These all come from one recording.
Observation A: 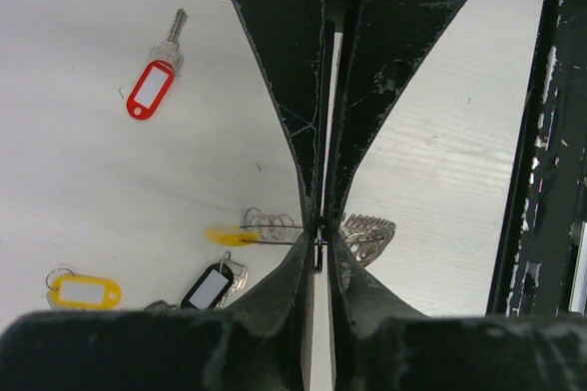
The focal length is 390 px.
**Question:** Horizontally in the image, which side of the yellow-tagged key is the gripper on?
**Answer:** right

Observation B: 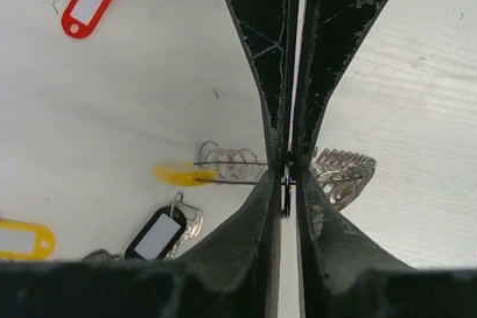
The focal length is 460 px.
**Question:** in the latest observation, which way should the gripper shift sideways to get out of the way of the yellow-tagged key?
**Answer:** right

